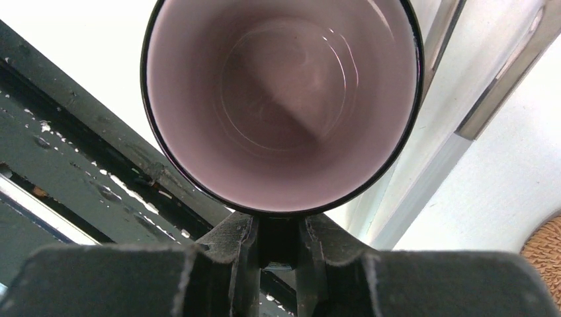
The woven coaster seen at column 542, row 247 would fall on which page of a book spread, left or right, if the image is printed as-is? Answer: Right.
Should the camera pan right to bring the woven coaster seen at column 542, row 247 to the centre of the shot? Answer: Yes.
